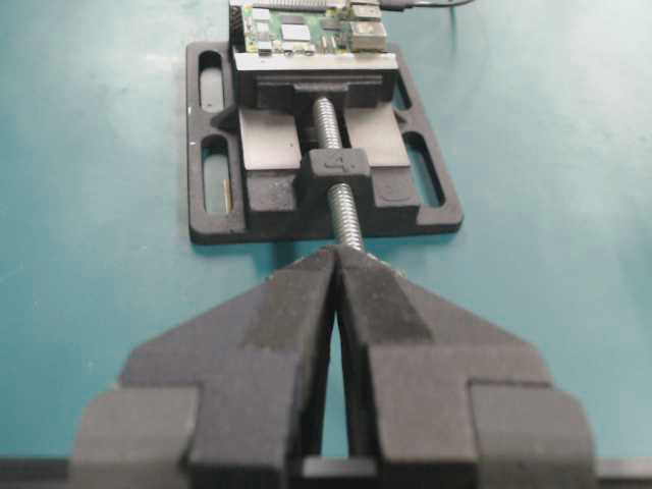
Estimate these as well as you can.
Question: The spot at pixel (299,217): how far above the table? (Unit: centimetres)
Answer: 2.0 cm

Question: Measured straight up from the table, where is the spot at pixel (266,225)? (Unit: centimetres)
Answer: 1.5 cm

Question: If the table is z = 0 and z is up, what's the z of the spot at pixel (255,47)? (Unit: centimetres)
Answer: 5.8 cm

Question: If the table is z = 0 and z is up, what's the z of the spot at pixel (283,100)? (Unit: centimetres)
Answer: 3.9 cm

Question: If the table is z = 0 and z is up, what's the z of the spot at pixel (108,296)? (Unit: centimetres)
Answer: 0.0 cm

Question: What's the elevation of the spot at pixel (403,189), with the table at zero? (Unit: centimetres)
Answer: 2.8 cm

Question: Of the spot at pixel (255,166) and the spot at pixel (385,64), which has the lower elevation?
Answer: The spot at pixel (255,166)

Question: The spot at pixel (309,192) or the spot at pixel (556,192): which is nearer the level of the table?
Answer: The spot at pixel (556,192)

